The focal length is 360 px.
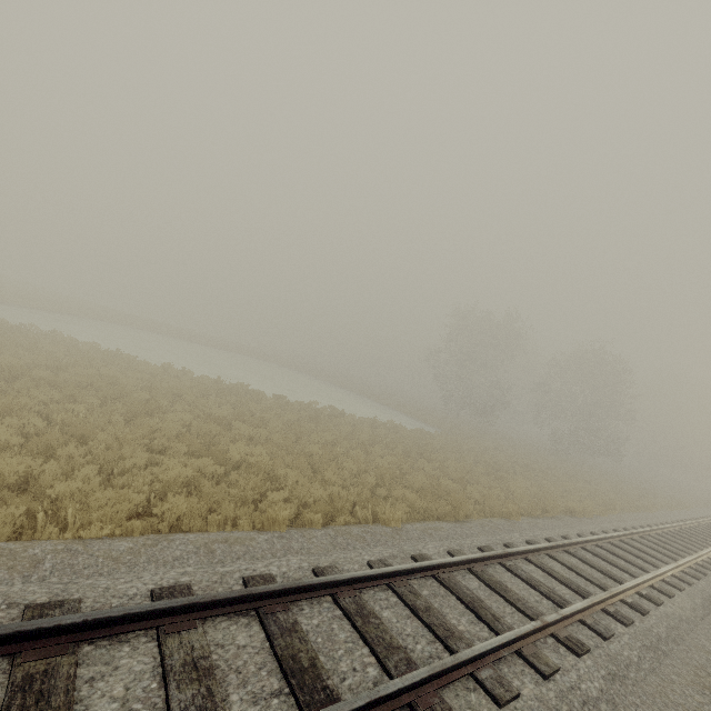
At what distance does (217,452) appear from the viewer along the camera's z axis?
9.83m

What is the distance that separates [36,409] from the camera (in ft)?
28.8

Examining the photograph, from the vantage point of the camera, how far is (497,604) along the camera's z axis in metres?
5.91

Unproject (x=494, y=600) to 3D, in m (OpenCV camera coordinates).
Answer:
(2.36, 4.15, 6.02)

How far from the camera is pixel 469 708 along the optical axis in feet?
12.5

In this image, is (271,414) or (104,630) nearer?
(104,630)

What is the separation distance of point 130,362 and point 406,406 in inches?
1148

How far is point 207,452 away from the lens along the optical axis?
9641 mm

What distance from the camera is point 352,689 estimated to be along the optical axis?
3.61 meters

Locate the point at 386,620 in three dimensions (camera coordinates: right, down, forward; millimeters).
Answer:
(407, 3532, 4738)

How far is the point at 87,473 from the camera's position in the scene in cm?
706

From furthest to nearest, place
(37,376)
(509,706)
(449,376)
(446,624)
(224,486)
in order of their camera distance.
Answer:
(449,376) → (37,376) → (224,486) → (446,624) → (509,706)

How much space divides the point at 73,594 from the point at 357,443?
12.4 meters

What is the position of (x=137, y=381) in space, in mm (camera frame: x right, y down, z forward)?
(-8918, 1067, 14523)

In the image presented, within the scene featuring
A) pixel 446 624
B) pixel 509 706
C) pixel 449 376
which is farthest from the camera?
pixel 449 376

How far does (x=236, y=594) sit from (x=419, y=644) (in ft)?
7.88

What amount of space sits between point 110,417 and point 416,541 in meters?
8.32

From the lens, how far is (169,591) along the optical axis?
13.3 ft

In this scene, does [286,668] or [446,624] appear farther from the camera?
[446,624]

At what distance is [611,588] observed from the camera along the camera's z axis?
7777 millimetres

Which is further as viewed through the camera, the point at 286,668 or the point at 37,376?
the point at 37,376

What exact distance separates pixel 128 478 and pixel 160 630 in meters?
4.30
